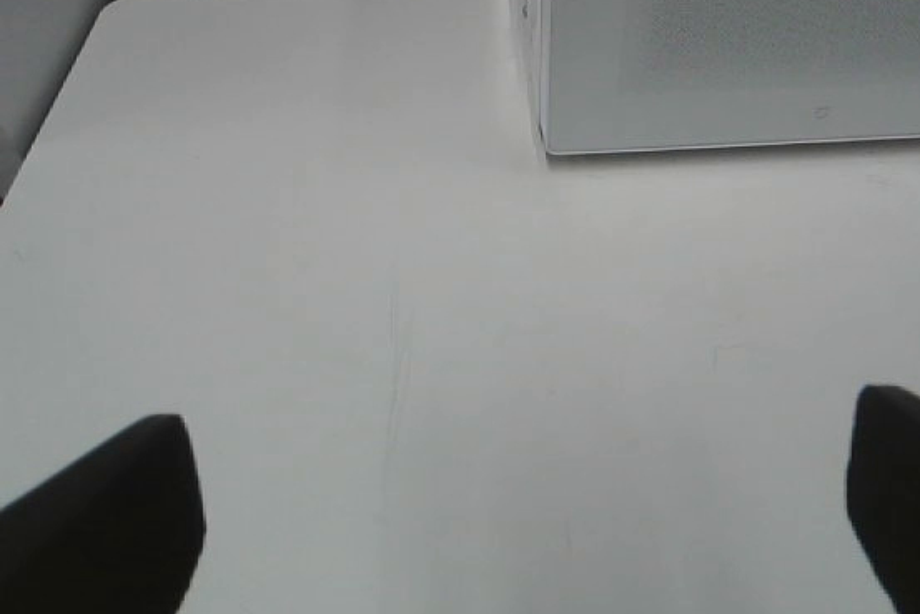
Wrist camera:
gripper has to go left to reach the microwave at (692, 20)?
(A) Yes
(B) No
B
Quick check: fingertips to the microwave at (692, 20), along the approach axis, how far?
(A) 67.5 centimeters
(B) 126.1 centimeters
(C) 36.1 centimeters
C
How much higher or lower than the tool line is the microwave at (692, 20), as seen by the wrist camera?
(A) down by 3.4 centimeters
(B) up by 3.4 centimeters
B
